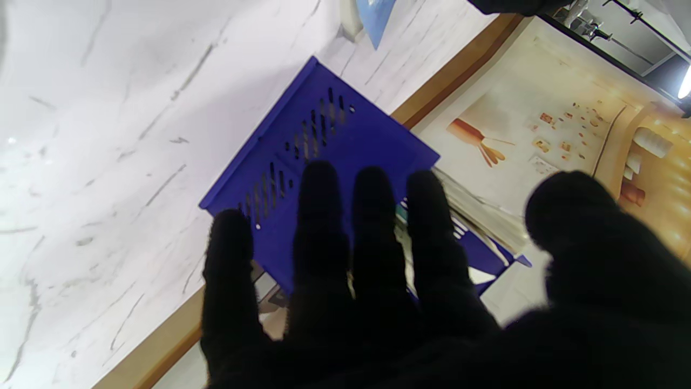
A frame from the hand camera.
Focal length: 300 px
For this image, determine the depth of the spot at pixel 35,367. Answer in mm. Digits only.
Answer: 251
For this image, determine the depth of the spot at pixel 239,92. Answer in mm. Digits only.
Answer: 222
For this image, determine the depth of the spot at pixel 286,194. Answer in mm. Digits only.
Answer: 236
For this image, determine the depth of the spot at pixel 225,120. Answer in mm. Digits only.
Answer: 232
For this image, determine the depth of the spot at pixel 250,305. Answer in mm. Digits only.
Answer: 95
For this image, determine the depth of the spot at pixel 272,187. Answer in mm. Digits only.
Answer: 240
